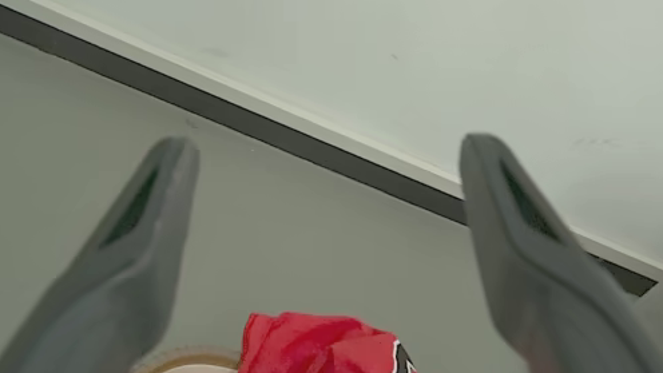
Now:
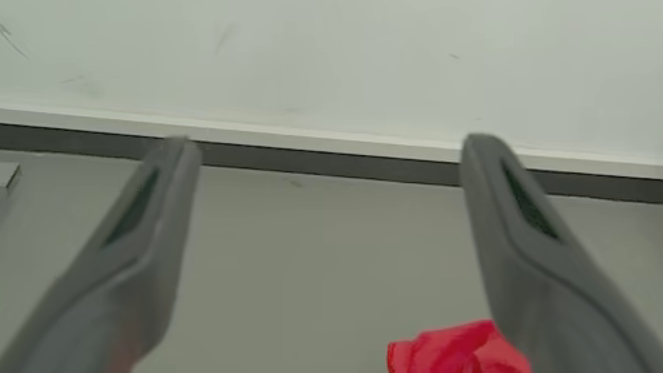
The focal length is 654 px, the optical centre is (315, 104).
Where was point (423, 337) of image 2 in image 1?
[285, 317]
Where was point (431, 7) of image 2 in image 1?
[389, 2]
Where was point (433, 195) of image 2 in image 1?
[319, 177]
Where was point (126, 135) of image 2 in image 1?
[40, 22]
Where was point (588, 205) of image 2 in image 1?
[465, 234]
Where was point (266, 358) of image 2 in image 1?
hidden
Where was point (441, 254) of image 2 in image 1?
[319, 239]
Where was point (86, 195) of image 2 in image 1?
out of view
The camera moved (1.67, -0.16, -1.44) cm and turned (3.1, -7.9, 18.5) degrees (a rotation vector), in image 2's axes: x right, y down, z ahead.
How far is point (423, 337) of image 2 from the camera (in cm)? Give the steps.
In image 1: (285, 317)
Lens distortion: small
With the camera's turn undone = (285, 317) rotated by (-3.1, 7.9, -18.5) degrees = (451, 343)
Shift in x = 451 − 423 = 28 px
Pixels from centre = 451 − 315 = 136 px
Depth = (focal length × move right − pixels from centre × move ahead) / shift = (654 × 1.67 − 136 × (-1.44)) / 28 = (1092.18 − (-195.84)) / 28 = 1288.02 / 28 = 46.0 cm
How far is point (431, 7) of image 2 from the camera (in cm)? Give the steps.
In image 1: (389, 2)
Lens distortion: small
With the camera's turn undone = (389, 2) rotated by (-3.1, 7.9, -18.5) degrees = (448, 3)
Shift in x = 448 − 431 = 17 px
Pixels from centre = 448 − 315 = 133 px
Depth = (focal length × move right − pixels from centre × move ahead) / shift = (654 × 1.67 − 133 × (-1.44)) / 17 = (1092.18 − (-191.52)) / 17 = 1283.7 / 17 = 75.5 cm
